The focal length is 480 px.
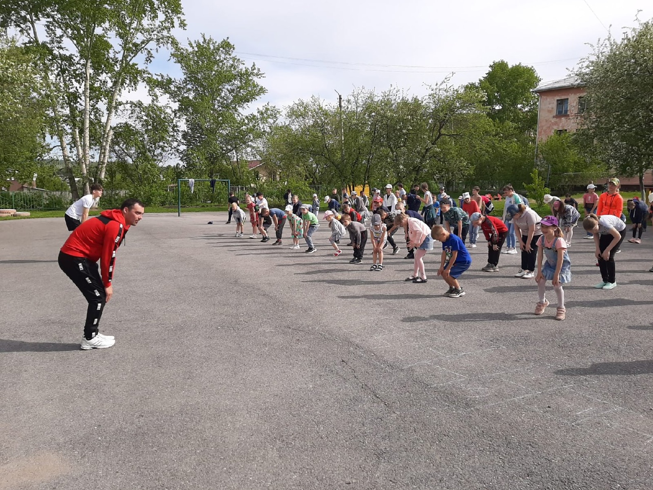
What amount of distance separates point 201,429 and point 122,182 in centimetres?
4604

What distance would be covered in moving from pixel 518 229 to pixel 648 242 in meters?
7.79

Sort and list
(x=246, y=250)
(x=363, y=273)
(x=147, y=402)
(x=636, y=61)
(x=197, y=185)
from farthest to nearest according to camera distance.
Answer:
(x=197, y=185), (x=636, y=61), (x=246, y=250), (x=363, y=273), (x=147, y=402)

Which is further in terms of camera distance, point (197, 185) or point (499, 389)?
point (197, 185)

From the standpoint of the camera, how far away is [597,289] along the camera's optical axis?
8367mm

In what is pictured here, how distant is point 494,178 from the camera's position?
4510cm

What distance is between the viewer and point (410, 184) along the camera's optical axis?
3619 cm

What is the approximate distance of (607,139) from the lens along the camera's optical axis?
2303 centimetres

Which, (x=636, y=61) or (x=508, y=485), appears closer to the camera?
(x=508, y=485)

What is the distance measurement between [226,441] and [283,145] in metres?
37.1

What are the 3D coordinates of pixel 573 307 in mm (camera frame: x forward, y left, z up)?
(7132, -3692, -934)

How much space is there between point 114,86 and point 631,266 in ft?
118

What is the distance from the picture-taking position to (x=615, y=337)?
5.76 metres

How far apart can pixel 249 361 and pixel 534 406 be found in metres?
2.77

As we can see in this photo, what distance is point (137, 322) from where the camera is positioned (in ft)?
21.5

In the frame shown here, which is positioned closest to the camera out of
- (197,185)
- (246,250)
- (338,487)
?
(338,487)

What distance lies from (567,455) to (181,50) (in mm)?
49482

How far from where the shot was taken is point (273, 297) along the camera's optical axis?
7984mm

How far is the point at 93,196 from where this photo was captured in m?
10.8

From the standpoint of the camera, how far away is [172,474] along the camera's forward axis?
310 centimetres

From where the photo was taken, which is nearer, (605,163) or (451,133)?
(605,163)

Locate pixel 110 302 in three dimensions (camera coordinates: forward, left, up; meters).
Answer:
(7.67, 3.47, -0.92)

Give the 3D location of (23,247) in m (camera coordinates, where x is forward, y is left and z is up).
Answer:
(14.90, 9.47, -0.08)
